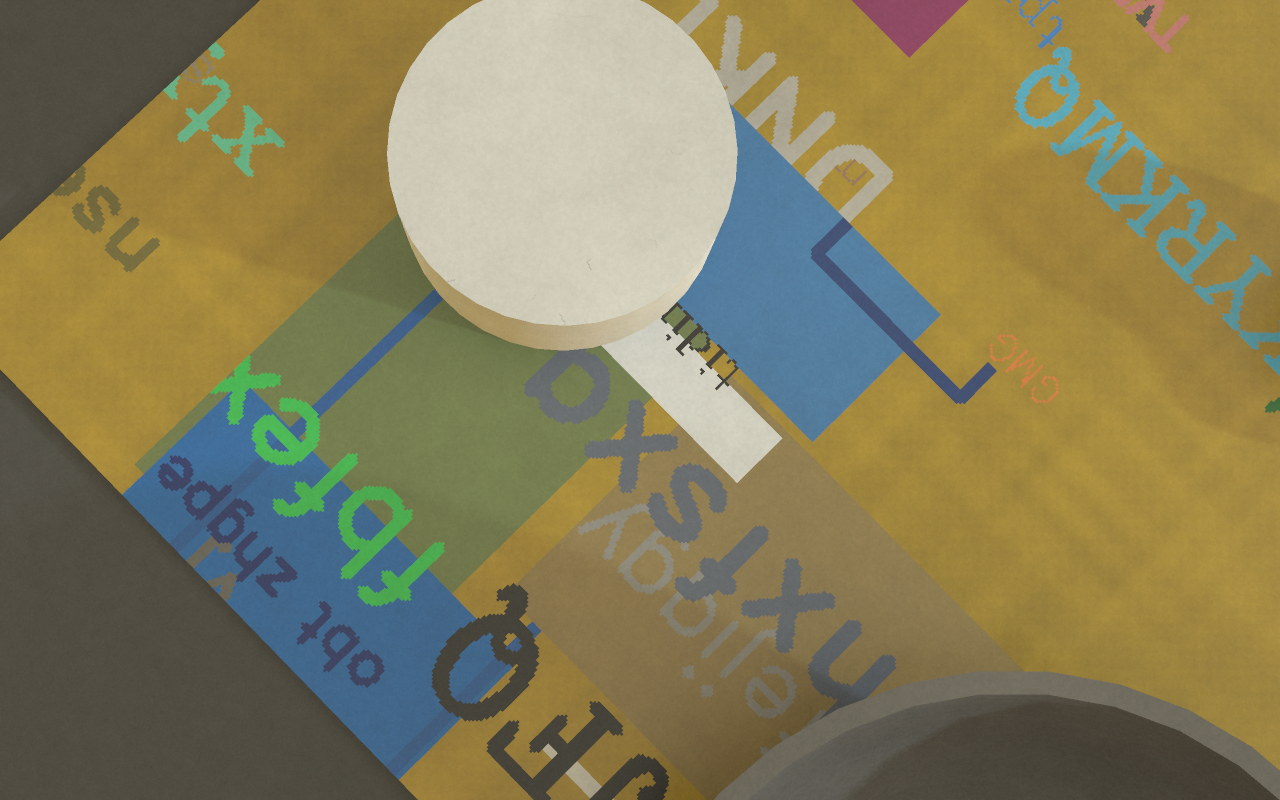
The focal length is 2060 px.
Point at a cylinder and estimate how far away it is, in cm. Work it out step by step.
Position in the image: (562, 167)
Opposite edges: (389, 175), (735, 175)
Apparent size = 735 - 389 = 346 px
Physical size ≈ 4.8 cm
Depth = focal length · physical size / apparent size = 2060 · 4.8 / 346 = 28.6 cm
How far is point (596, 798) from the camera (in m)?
0.303
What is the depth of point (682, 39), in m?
0.287
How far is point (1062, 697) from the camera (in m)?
0.268
